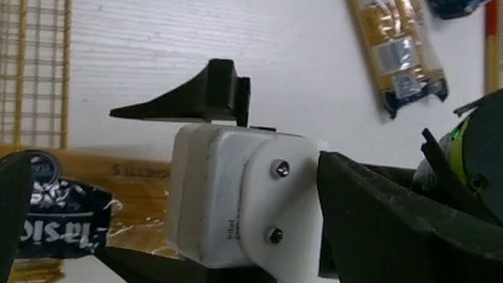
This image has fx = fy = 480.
sideways move to the dark blue label at (68, 219):
0.07 m to the left
fingers to the dark blue label at (68, 219) forward along the gripper's axis:
0.06 m
